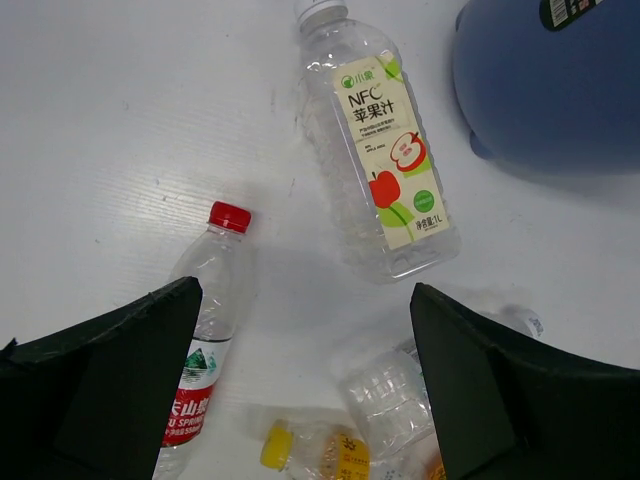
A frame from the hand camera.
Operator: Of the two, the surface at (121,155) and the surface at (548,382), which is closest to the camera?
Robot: the surface at (548,382)
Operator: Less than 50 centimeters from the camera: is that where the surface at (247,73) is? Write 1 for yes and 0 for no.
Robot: 1
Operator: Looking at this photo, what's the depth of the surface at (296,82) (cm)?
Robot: 34.5 centimeters
